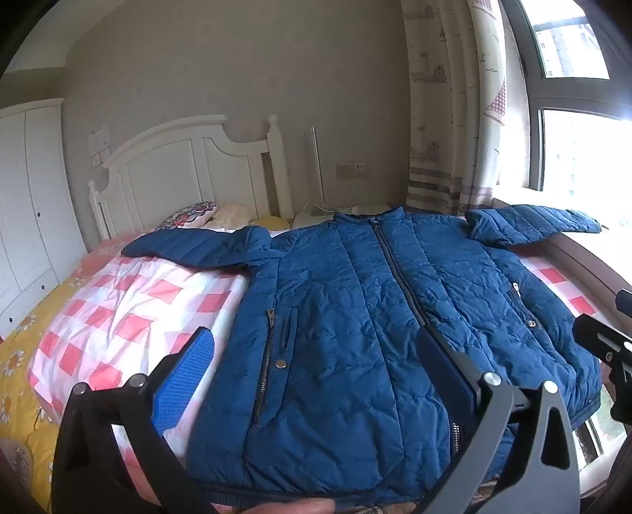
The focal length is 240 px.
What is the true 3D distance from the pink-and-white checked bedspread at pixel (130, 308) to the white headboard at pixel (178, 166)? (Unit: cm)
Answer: 113.8
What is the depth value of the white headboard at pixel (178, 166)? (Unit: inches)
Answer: 46.3
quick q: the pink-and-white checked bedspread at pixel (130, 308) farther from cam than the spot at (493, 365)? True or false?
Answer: true
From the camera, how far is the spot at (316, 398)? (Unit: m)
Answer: 0.197
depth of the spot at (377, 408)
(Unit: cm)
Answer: 17.5
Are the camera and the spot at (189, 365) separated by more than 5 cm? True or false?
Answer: true
